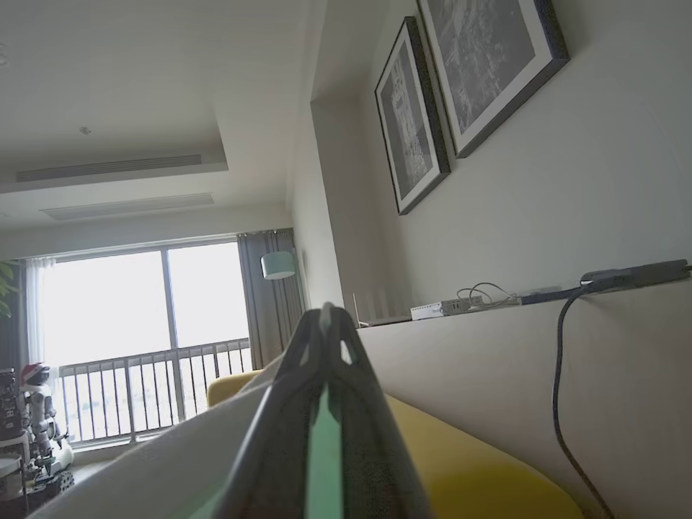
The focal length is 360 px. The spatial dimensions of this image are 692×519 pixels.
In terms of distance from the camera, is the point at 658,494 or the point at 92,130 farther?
the point at 92,130

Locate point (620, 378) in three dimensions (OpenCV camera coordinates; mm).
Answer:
(330, 142, 444)

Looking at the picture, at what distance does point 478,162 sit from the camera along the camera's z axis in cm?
105.9

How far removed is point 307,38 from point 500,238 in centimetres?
130.6

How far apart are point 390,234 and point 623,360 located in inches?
53.89

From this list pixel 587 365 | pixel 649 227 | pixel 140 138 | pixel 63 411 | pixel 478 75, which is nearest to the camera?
pixel 587 365

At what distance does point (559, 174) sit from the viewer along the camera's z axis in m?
0.79

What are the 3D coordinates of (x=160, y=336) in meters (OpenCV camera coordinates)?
(-1.773, 0.745, 3.312)

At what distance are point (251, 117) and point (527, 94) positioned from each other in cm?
173.7

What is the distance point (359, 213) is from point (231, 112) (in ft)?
3.36

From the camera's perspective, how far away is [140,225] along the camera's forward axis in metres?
3.03

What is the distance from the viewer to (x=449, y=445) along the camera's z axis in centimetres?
65.7

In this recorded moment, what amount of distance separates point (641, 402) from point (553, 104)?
61.8 cm

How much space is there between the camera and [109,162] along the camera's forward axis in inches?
91.83

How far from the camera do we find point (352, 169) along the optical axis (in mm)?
1831

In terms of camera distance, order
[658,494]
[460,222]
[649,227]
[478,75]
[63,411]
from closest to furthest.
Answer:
[658,494], [649,227], [478,75], [460,222], [63,411]

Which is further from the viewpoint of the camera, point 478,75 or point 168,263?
point 168,263

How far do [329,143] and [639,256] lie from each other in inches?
57.25

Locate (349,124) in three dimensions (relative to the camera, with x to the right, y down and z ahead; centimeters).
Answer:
(1.7, -70.5, 187.6)

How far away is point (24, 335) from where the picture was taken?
2904 millimetres

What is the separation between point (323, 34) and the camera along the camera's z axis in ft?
4.80

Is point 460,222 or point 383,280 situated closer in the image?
point 460,222

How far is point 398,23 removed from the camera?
52.57 inches
